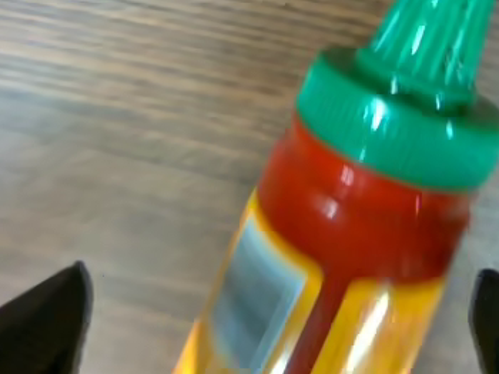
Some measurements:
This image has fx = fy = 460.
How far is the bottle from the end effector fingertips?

roughly 1.0 cm

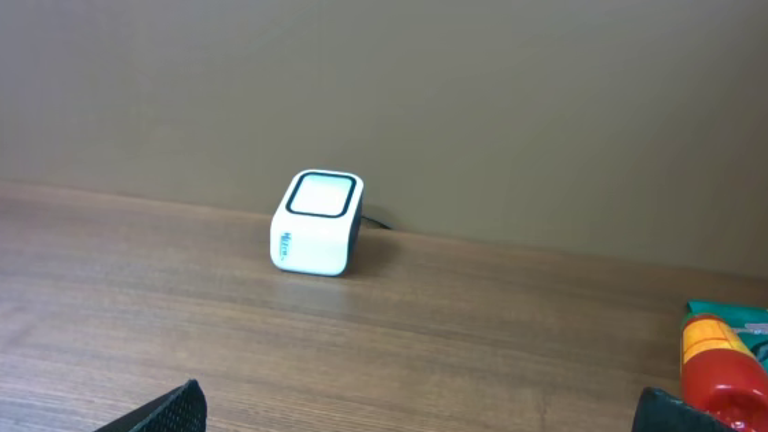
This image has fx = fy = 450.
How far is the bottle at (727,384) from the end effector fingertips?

roughly 31.2 cm

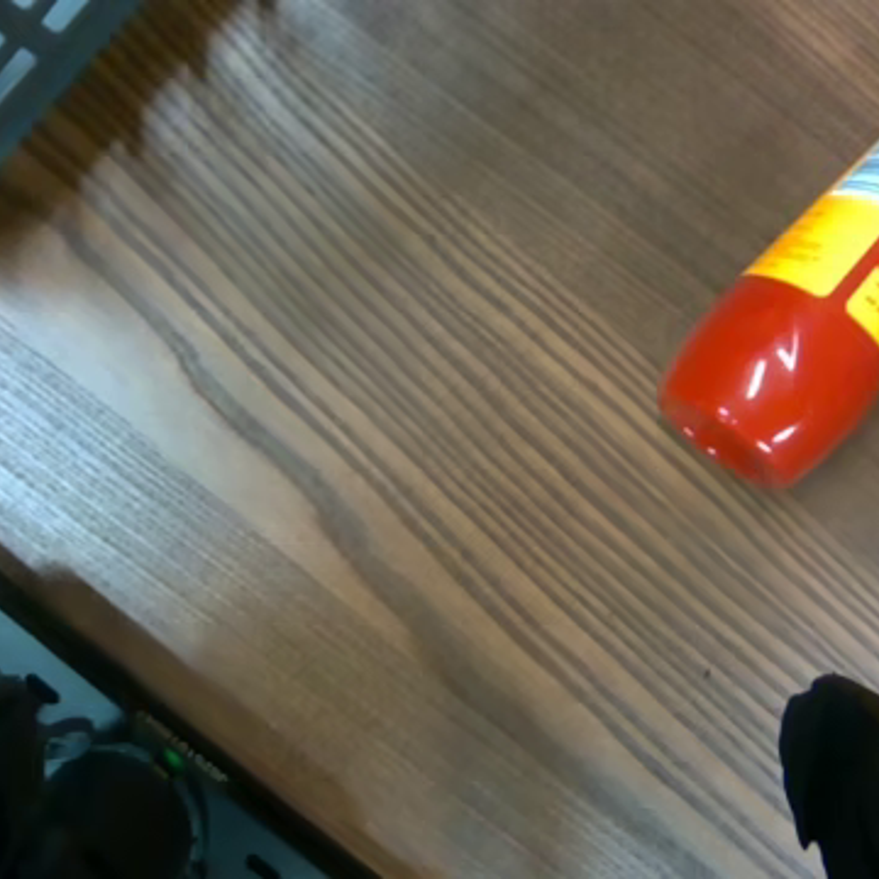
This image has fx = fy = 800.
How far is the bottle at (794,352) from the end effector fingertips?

roughly 20.5 cm

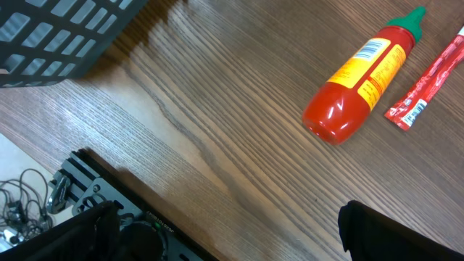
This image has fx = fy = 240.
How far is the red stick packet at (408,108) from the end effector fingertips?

roughly 29.7 cm

